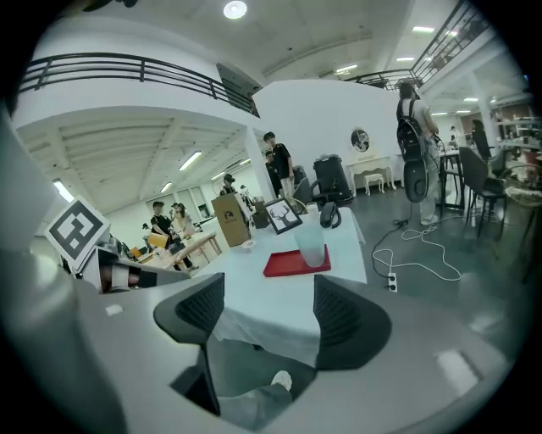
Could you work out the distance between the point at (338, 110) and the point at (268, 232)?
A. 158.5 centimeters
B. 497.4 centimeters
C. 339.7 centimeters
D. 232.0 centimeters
C. 339.7 centimeters
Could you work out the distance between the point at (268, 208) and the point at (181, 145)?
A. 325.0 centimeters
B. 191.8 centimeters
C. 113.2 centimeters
A. 325.0 centimeters
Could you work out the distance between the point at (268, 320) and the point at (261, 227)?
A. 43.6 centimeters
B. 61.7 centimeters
B. 61.7 centimeters
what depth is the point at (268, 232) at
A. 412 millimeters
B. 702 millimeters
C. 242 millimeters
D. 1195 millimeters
B. 702 millimeters
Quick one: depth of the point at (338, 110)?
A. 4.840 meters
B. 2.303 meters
B. 2.303 meters
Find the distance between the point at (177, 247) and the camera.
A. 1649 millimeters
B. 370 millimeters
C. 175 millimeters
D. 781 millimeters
A. 1649 millimeters
